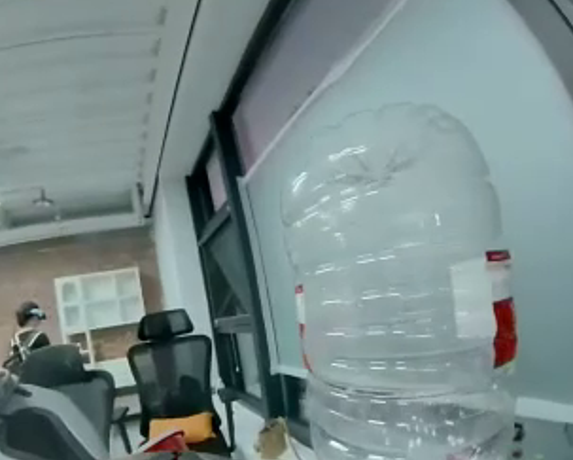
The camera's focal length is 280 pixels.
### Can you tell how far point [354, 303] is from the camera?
Around 0.261 m.

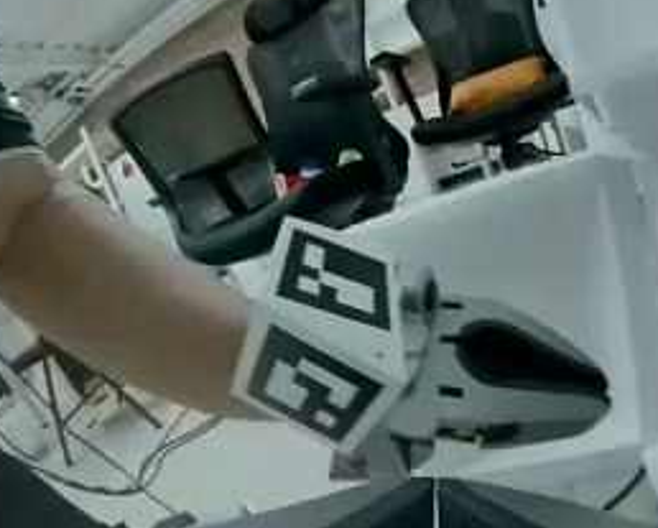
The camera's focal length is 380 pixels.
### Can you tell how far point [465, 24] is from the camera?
Around 1.315 m.

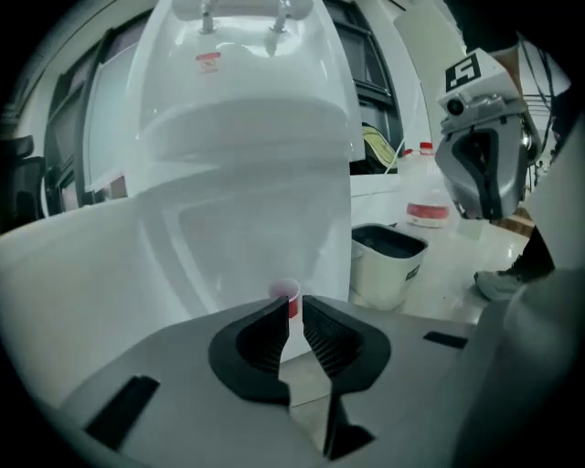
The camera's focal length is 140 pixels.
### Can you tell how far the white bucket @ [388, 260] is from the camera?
Around 0.287 m.

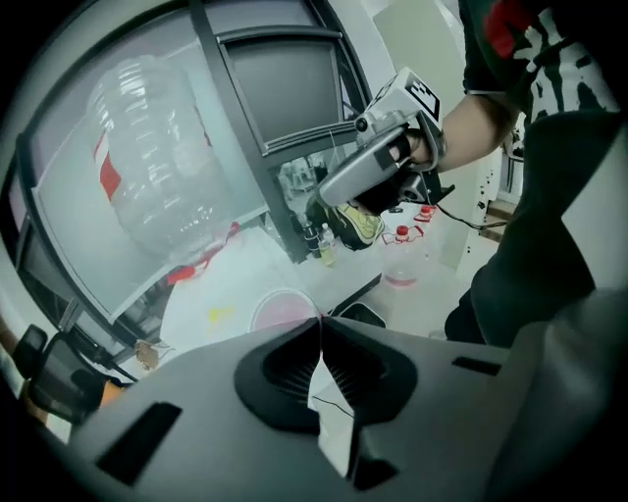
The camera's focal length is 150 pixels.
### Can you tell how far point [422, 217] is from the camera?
Around 0.821 m.

